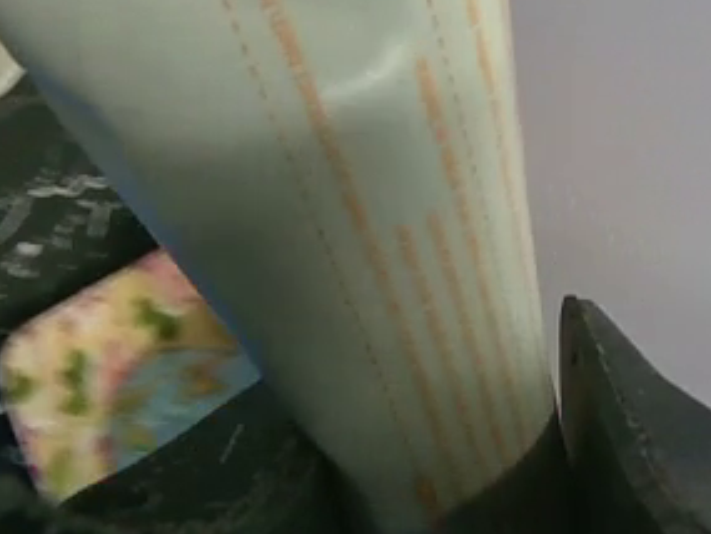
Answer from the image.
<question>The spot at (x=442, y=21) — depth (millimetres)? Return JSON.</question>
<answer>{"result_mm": 69}</answer>
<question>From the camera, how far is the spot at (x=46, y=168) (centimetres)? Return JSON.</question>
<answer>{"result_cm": 53.5}</answer>
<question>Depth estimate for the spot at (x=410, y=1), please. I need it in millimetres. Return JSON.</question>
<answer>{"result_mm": 67}</answer>
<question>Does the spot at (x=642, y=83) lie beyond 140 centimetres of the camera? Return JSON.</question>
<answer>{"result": false}</answer>
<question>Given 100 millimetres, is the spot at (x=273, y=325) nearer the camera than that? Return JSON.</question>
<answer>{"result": true}</answer>
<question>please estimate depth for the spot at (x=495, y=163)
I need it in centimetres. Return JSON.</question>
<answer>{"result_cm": 8.1}</answer>
